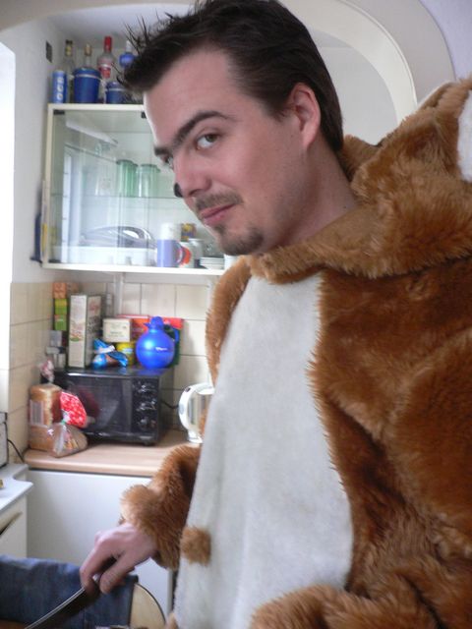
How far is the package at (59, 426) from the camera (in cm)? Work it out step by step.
Edge pixels: (54, 384), (54, 456)
True size ≈ 26.7 cm
Size in pixels = 456 - 384 = 72 px
Focal length ≈ 640 px
Depth = focal length * true size / size in pixels = 640 * 26.7 / 72 = 237.3 cm
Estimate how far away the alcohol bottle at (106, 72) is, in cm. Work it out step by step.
Edge pixels: (109, 35), (100, 101)
True size ≈ 26.3 cm
Size in pixels = sqrt((109 - 100)^2 + (101 - 35)^2) = 67 px
Depth = focal length * true size / size in pixels = 640 * 26.3 / 67 = 251.2 cm
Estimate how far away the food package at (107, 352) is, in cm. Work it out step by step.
Edge pixels: (91, 361), (128, 361)
True size ≈ 15.0 cm
Size in pixels = 128 - 91 = 37 px
Depth = focal length * true size / size in pixels = 640 * 15.0 / 37 = 259.5 cm
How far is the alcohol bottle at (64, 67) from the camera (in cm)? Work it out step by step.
Edge pixels: (66, 39), (60, 103)
True size ≈ 25.5 cm
Size in pixels = sqrt((66 - 60)^2 + (103 - 39)^2) = 64 px
Depth = focal length * true size / size in pixels = 640 * 25.5 / 64 = 255.0 cm
